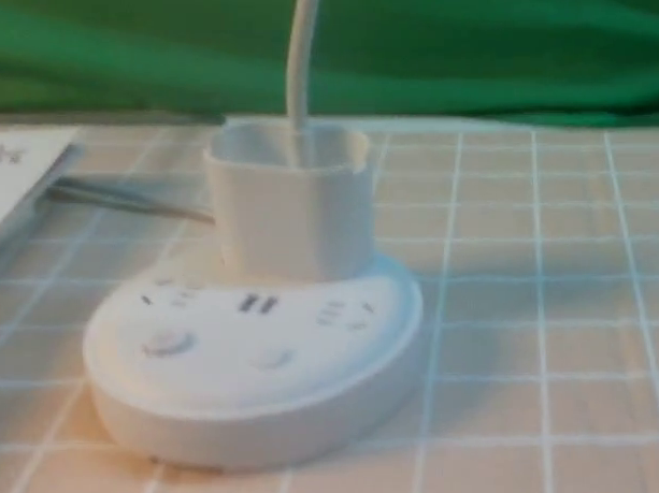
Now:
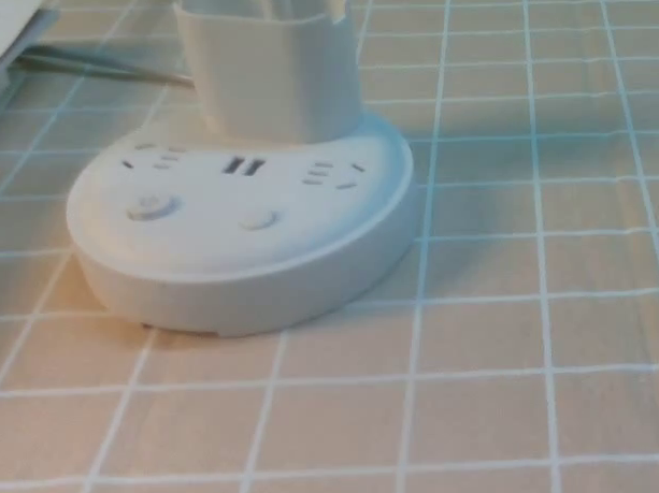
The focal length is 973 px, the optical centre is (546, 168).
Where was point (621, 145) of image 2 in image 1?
[625, 290]
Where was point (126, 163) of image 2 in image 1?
[145, 299]
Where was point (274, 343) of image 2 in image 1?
[278, 481]
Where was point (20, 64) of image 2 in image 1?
[46, 196]
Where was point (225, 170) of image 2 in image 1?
[240, 307]
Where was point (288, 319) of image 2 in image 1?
[293, 457]
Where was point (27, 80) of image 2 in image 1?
[50, 210]
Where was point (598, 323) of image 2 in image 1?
[599, 470]
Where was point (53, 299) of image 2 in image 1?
[63, 430]
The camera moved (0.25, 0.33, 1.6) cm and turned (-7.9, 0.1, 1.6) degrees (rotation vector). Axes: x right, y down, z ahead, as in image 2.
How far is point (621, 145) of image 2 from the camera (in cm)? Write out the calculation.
In image 1: (625, 290)
Lens distortion: small
Corrected for the turn = (625, 290) rotated by (7.9, -0.1, -1.6) degrees = (624, 153)
Parallax in y = 153 - 145 = 8 px, too small to triangulate
Depth ≈ 45.8 cm
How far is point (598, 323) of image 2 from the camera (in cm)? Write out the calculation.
In image 1: (599, 470)
Lens distortion: small
Corrected for the turn = (599, 470) rotated by (7.9, -0.1, -1.6) degrees = (602, 327)
Parallax in x = 602 - 598 = 4 px, too small to triangulate
Depth ≈ 35.8 cm
